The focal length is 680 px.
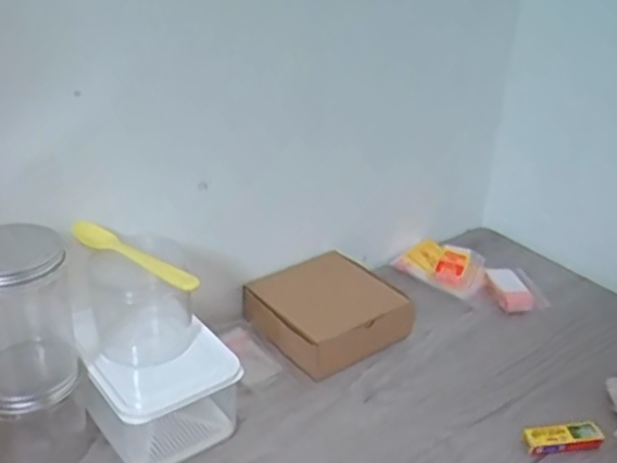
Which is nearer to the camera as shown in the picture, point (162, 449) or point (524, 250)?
point (162, 449)

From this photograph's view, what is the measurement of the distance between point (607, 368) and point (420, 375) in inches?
8.86

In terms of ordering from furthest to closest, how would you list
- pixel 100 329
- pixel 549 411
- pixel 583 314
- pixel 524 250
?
1. pixel 524 250
2. pixel 583 314
3. pixel 549 411
4. pixel 100 329

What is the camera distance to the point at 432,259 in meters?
1.044

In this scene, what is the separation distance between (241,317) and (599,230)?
484 mm

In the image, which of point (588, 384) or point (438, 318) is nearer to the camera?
point (588, 384)

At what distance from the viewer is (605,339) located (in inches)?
34.14

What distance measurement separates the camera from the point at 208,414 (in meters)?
0.745

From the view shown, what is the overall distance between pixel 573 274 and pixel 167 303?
66.0 centimetres

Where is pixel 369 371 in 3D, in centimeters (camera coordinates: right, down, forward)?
(7.6, 17.2, 83.9)

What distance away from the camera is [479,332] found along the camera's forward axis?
3.000 ft

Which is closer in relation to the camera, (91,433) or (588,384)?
(91,433)

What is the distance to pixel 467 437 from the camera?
28.85 inches

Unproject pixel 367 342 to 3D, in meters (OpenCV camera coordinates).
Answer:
(0.073, 0.137, 0.842)

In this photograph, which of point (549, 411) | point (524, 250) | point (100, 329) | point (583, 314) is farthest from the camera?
point (524, 250)

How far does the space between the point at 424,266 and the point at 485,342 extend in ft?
0.608

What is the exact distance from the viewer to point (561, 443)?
723mm

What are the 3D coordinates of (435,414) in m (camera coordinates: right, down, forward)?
(0.144, 0.208, 0.773)

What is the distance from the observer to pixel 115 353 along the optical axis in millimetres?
704

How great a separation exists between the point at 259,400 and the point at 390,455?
159 millimetres

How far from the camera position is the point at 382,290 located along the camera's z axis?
2.930ft

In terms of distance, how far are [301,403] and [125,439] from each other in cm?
19.4

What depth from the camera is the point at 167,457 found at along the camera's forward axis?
2.284ft
